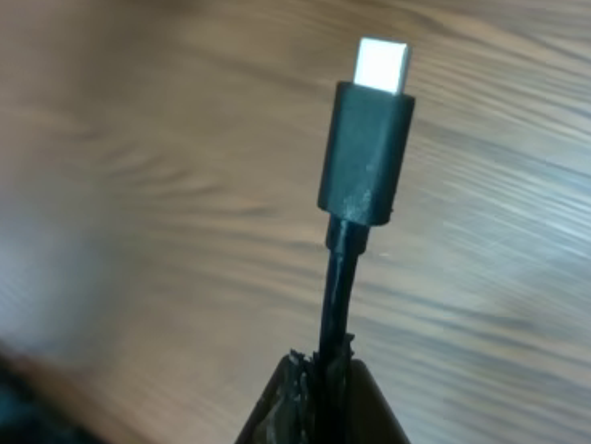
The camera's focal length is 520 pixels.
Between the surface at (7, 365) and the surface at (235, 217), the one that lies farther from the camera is the surface at (7, 365).
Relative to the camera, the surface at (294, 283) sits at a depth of thirty-five centimetres.
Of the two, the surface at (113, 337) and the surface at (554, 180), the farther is the surface at (113, 337).
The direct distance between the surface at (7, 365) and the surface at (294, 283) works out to twenty-seven centimetres.
